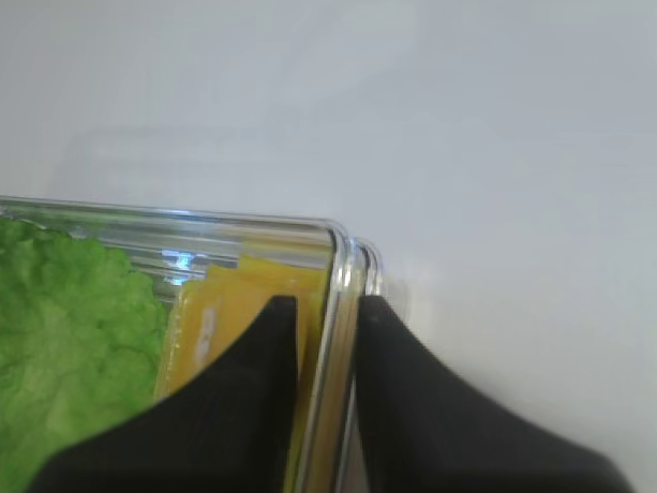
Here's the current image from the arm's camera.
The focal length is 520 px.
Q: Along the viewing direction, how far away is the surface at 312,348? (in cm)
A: It's 14.0 centimeters away.
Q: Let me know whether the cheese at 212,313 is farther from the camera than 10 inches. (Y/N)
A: N
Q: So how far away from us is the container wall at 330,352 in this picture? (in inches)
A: It's about 5.5 inches away.
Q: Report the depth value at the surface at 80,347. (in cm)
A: The surface at 80,347 sits about 22.7 centimeters away.
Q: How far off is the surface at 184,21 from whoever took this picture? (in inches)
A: About 11.6 inches from the camera.
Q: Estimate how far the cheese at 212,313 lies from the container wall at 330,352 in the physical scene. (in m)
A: Roughly 0.072 meters in a straight line.
